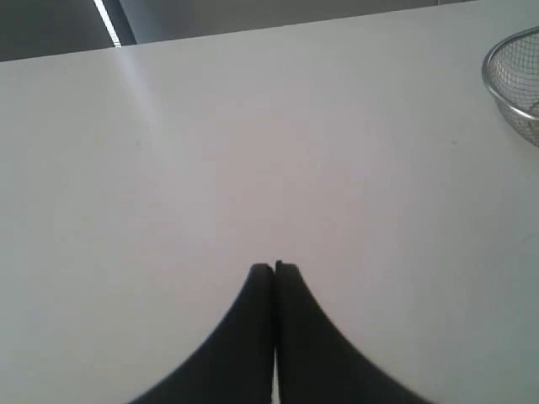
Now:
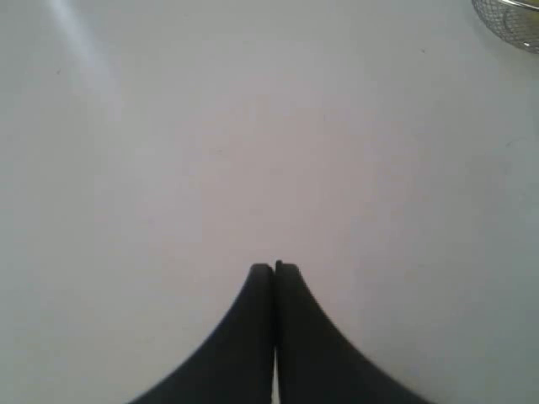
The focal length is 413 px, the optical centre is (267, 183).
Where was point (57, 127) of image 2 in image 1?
[135, 196]
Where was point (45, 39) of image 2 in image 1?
[123, 113]
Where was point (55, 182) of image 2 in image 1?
[134, 247]
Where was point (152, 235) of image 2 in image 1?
[214, 301]
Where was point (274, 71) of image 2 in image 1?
[319, 153]
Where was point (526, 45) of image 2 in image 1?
out of view
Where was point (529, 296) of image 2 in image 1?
[535, 383]
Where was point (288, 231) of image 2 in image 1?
[329, 306]
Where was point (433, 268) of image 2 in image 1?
[454, 351]
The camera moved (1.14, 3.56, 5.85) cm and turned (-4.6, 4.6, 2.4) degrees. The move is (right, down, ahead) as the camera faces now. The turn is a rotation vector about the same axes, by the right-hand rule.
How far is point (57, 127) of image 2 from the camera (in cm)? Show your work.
Match in image 1: (135, 196)
Lens distortion: small
Without the rotation = (135, 196) rotated by (4.6, -4.6, -2.4) degrees = (97, 169)
Parallax in y = 169 - 127 = 42 px
Pixels from centre = 169 - 183 = -14 px
Depth = (focal length · move down - pixels from centre · move ahead) / parallax = (413 · 3.56 - (-14) · 5.85) / 42 = (1470.28 - (-81.9)) / 42 = 1552.18 / 42 = 37.0 cm
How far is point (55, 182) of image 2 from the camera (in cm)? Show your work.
Match in image 1: (134, 247)
Lens distortion: small
Without the rotation = (134, 247) rotated by (4.6, -4.6, -2.4) degrees = (100, 221)
Parallax in x = 100 - 55 = 45 px
Pixels from centre = 100 - 267 = -167 px
Depth = (focal length · move right - pixels from centre · move ahead) / parallax = (413 · 1.14 - (-167) · 5.85) / 45 = (470.82 - (-976.95)) / 45 = 1447.77 / 45 = 32.2 cm
